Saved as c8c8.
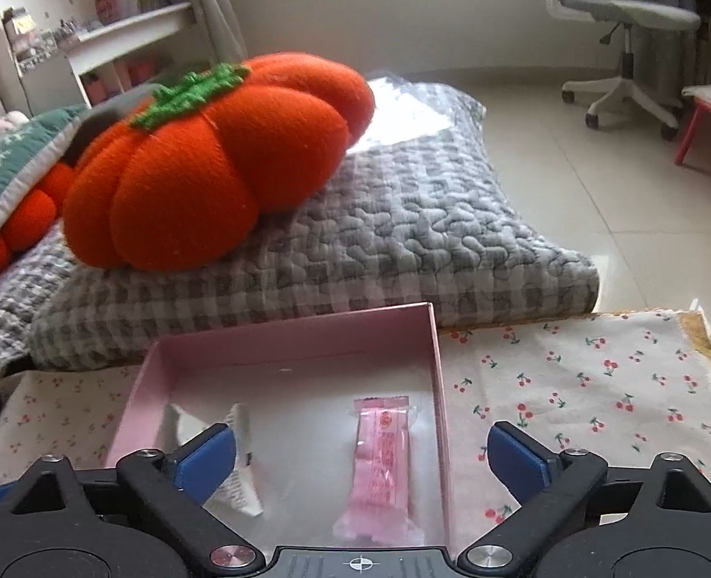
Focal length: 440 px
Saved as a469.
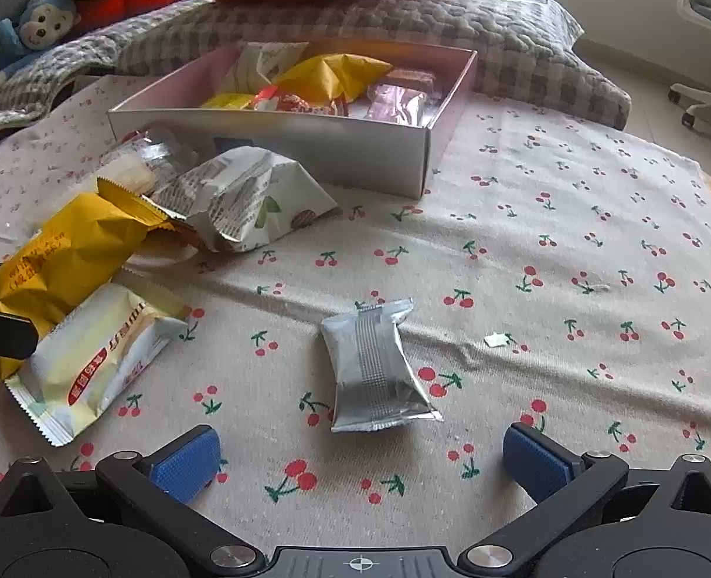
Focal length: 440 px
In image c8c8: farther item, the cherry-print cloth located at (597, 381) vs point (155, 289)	Point (155, 289)
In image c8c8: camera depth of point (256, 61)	0.476 metres
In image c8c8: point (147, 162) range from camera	0.347 metres
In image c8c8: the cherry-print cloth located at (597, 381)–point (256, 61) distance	0.501 metres
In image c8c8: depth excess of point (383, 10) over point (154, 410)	1.394 metres
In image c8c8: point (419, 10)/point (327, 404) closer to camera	Point (327, 404)
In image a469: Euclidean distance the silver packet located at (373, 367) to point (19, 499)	0.119 metres
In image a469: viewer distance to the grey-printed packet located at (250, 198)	0.195 metres
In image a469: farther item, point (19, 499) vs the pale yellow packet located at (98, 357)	The pale yellow packet located at (98, 357)
